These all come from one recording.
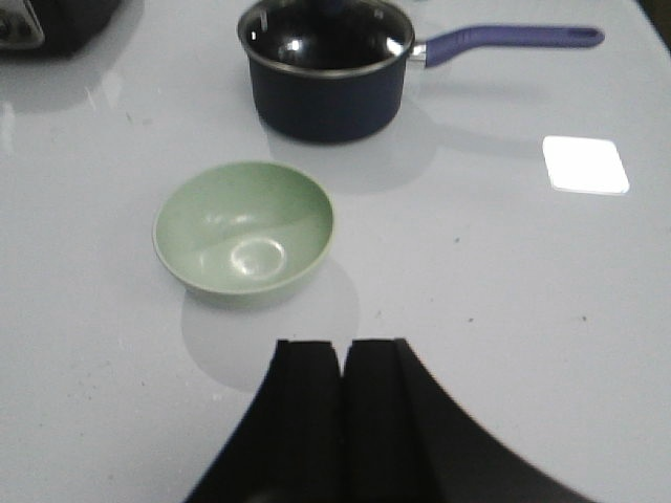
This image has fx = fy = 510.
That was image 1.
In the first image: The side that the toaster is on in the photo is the left.
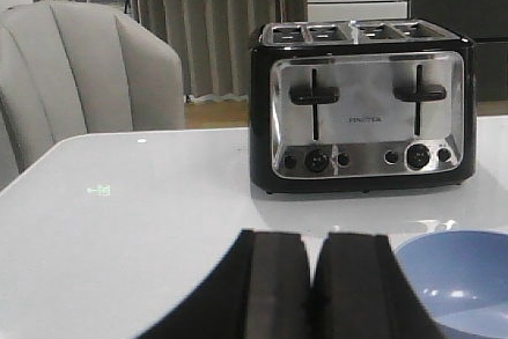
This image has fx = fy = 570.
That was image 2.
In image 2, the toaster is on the right.
